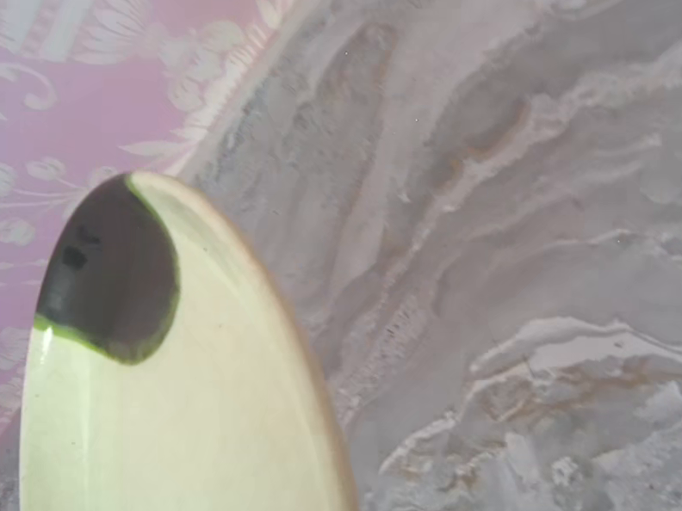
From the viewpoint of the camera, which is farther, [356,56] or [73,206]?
[73,206]

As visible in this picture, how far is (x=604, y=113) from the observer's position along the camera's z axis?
206mm

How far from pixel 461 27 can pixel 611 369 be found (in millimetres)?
150

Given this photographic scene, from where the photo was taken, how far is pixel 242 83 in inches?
14.56

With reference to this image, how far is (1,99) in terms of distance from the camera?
0.33 m

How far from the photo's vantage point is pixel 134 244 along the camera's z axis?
13.9 cm

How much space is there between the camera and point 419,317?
24.2 cm

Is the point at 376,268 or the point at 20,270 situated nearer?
the point at 376,268

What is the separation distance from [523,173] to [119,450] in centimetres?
16.6

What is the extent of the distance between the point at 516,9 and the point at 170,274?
18.2cm

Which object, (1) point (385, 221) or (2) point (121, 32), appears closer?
(1) point (385, 221)

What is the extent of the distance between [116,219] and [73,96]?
246 millimetres

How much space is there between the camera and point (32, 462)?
17.8 centimetres

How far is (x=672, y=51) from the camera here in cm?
19.4

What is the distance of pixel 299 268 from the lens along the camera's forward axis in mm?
296

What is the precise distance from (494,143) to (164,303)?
0.15 meters

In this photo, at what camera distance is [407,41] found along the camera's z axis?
27.5 centimetres

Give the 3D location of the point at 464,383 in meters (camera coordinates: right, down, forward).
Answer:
(0.048, 0.046, 0.223)

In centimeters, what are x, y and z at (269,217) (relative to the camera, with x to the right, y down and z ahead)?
(-3.9, -2.0, 31.9)

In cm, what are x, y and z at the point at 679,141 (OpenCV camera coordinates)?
(11.1, -3.5, 18.7)

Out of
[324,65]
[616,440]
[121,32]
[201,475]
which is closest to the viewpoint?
[201,475]

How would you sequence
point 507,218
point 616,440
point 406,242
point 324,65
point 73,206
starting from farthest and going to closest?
1. point 73,206
2. point 324,65
3. point 406,242
4. point 507,218
5. point 616,440

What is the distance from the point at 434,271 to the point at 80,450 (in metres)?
0.14
